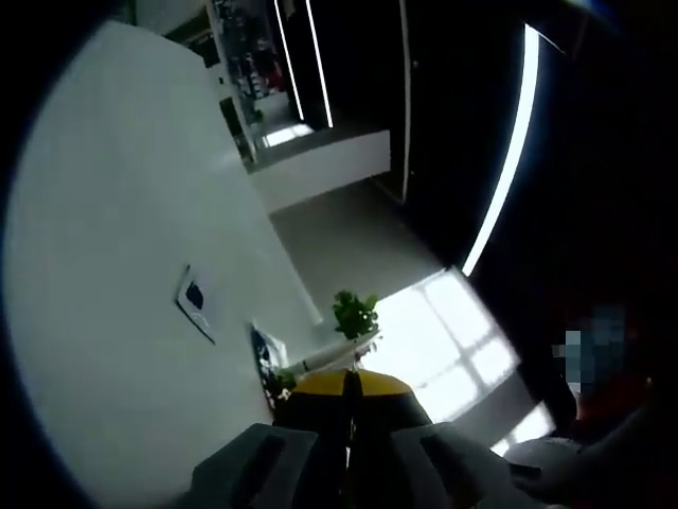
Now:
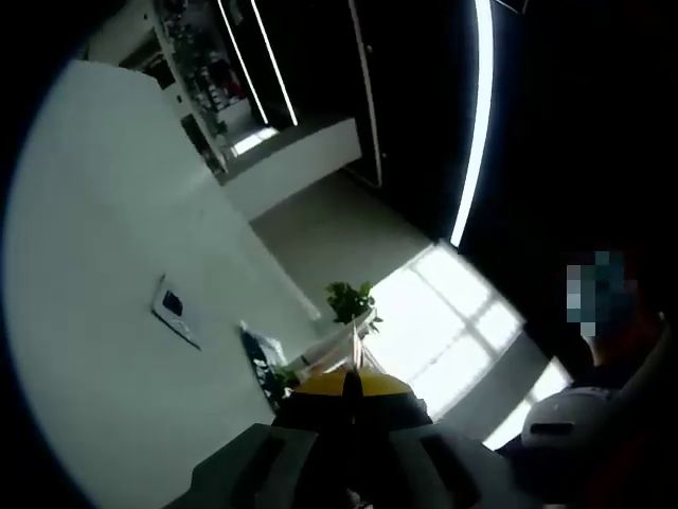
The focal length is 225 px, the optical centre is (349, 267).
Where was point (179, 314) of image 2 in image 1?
[200, 307]
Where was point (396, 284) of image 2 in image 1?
[402, 303]
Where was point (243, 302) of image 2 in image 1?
[256, 300]
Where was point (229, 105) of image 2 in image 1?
[268, 95]
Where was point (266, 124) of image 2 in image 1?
[301, 120]
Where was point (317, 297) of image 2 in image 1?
[321, 301]
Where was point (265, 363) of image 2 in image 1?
[269, 363]
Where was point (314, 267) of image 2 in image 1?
[323, 271]
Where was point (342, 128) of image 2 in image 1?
[376, 139]
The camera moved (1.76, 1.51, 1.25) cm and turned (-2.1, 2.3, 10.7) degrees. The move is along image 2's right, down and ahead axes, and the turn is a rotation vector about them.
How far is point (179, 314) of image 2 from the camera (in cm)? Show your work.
Match in image 1: (200, 307)
Lens distortion: too large to triangulate
Depth by eye ≈ 16.9 cm
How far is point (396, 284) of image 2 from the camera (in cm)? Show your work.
Match in image 1: (402, 303)
Lens distortion: small
Corrected for the turn = (402, 303) rotated by (2.1, -2.3, -10.7) degrees = (397, 285)
Parallax in x = 397 - 396 = 1 px, too small to triangulate
Depth by eye ≈ 270.4 cm
